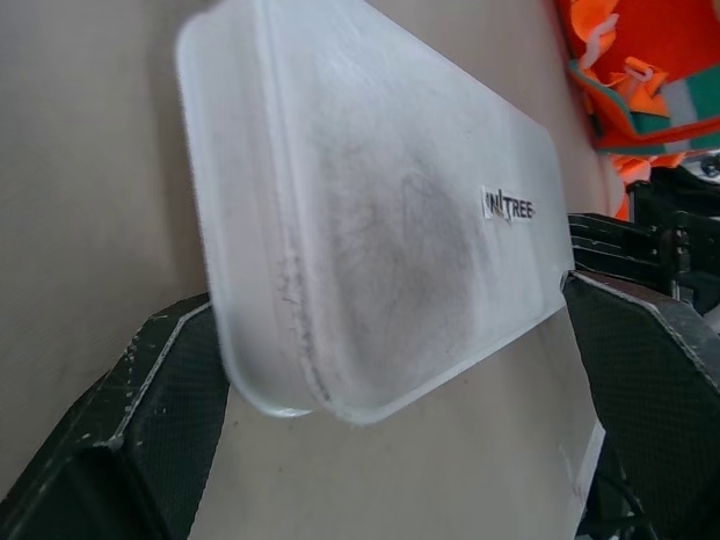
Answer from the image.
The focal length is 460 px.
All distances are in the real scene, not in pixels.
Measured point to point, pixel (414, 246) and pixel (274, 225) are 39 millimetres apart.
From the camera's viewpoint, the farther of pixel (414, 246) and pixel (274, 225) is pixel (414, 246).
From the viewpoint of this photo, pixel (126, 487) is 58 millimetres away.
The camera's distance to pixel (187, 450) comes out to 68 millimetres.
